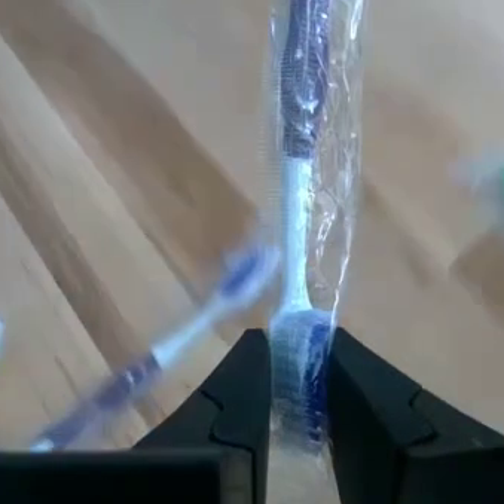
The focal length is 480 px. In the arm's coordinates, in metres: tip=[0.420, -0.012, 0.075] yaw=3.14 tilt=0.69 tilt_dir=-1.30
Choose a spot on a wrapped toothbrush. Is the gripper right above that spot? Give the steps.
Wrapped toothbrush: at (299, 173)
Where the gripper would land: (300, 344)
Gap right in the picture ≈ 0.002 m
Gap up in the picture ≈ 0.038 m
Picture right, in the arm's axes = (cos(yaw), sin(yaw)) = (cos(3.14), sin(3.14)) = (-1.000, 0.002)
Picture up, in the arm's axes = (-sin(yaw), cos(yaw)) = (-0.002, -1.000)
Move = gap right · picture right + gap up · picture up = 0.002 · (-1.000, 0.002) + 0.038 · (-0.002, -1.000) = (-0.002, -0.038) m
Target = tip + move = (0.420, -0.012) + (-0.002, -0.038) = (0.418, -0.050) m
Distance to move = √((-0.002)² + (-0.038)²) = 0.038 m
Lined up (within 0.02 m)? 0.038 ≥ 0.02, so no
